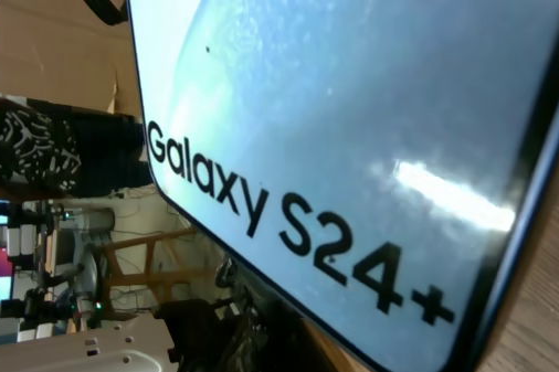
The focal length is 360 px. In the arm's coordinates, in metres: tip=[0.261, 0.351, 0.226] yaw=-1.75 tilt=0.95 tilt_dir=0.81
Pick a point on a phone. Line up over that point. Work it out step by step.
Phone: pixel (365, 125)
Spot straight below the gripper: (539, 258)
Offset right in the picture ≈ 0.051 m (measured parallel to the ground, though from here the point appears left of the landing spot)
Offset up in the picture ≈ 0.041 m
Picture right, in the arm's axes = (cos(yaw), sin(yaw)) = (cos(-1.75), sin(-1.75)) = (-0.178, -0.984)
Picture up, in the arm's axes = (-sin(yaw), cos(yaw)) = (0.984, -0.178)
Move = offset right * picture right + offset up * picture up = 0.051 * (-0.178, -0.984) + 0.041 * (0.984, -0.178) = (0.031, -0.057) m
New position = tip + move = (0.261, 0.351) + (0.031, -0.057) = (0.292, 0.294) m
Distance to move = sqrt(0.031^2 + (-0.057)^2) = 0.065 m
Lined up before the move (within 0.02 m)? 0.065 >= 0.02, so no
